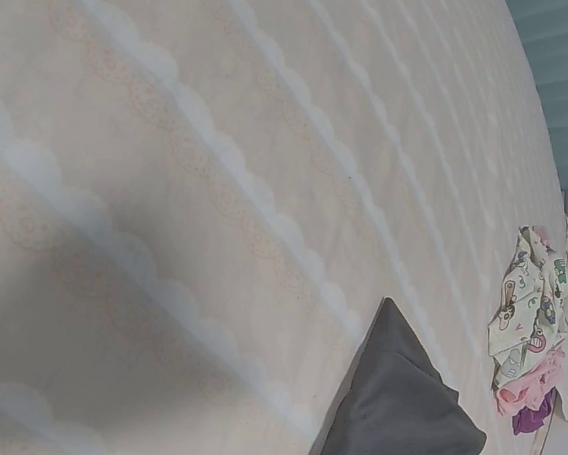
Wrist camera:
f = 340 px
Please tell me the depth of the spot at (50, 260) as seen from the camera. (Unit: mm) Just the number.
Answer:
117
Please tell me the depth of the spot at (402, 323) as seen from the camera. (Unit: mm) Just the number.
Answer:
259
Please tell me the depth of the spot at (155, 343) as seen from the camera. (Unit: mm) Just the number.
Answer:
140
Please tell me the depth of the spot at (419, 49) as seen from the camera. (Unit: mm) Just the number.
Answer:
355
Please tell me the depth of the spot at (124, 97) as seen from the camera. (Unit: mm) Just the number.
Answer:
147
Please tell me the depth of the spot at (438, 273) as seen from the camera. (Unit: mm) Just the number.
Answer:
332
